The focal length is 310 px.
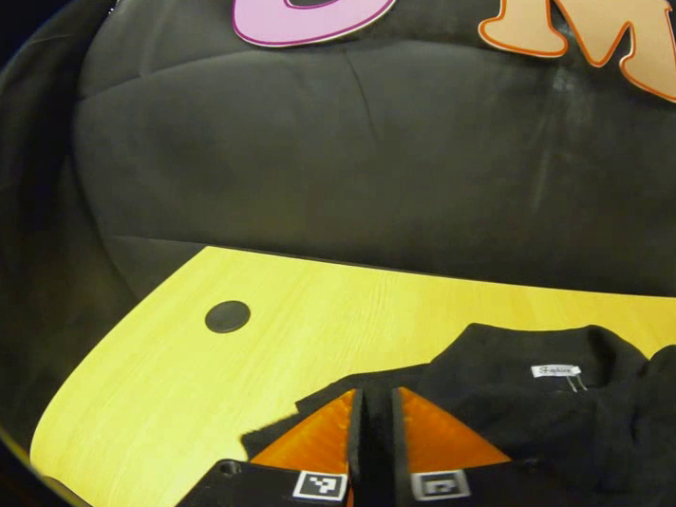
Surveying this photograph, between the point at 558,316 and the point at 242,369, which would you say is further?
the point at 558,316

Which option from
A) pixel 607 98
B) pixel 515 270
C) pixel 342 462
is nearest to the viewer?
pixel 342 462

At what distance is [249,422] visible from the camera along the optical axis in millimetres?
187

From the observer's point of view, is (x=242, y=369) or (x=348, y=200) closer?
(x=242, y=369)

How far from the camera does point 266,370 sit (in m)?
0.240

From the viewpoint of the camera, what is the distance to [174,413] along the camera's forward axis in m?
0.186

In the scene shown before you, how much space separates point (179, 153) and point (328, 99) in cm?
25.5

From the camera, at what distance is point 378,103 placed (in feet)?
1.030

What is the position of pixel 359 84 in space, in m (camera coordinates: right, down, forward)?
(0.017, -0.229, 0.308)

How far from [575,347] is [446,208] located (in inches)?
9.59

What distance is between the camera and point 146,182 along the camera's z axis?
1.468 ft

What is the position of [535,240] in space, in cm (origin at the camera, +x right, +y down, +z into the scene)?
(25.3, -2.0, 32.9)

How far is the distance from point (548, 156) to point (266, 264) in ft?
1.308

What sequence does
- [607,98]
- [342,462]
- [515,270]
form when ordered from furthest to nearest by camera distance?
[515,270] > [607,98] > [342,462]

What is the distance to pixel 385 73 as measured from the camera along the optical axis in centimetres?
29.3

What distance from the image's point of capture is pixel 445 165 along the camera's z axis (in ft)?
1.083

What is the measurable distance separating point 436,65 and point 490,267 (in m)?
0.308

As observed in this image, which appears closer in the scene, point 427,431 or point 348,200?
point 427,431

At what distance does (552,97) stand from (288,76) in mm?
325

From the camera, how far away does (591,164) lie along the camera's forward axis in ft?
0.832

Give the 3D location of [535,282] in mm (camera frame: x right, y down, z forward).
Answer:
(277, 47, 356)

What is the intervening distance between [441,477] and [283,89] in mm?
427

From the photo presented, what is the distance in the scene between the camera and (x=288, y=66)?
31.5 centimetres
